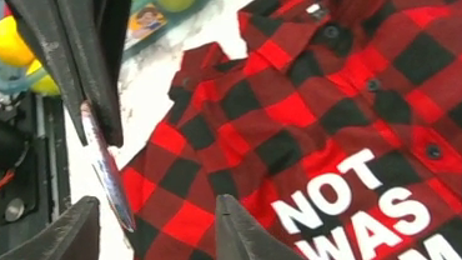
Is the garment at (388, 128) positioned to the left or right of the gripper in this frame? Answer in a sentence. To reach the garment at (388, 128), the hand has to go right.
Tell me the distance from the viewpoint to the garment at (388, 128). Answer in a sentence. In this image, the depth of the garment at (388, 128) is roughly 408 mm.
